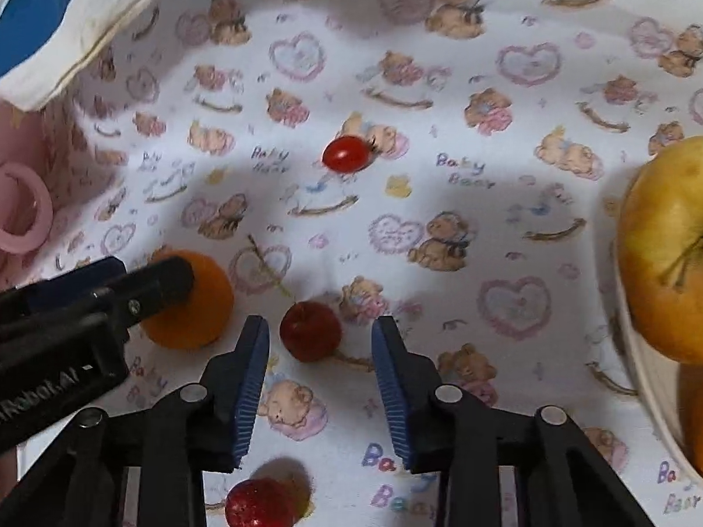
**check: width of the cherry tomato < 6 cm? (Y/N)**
Y

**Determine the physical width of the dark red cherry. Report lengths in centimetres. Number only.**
2.6

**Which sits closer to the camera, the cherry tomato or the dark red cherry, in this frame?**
dark red cherry

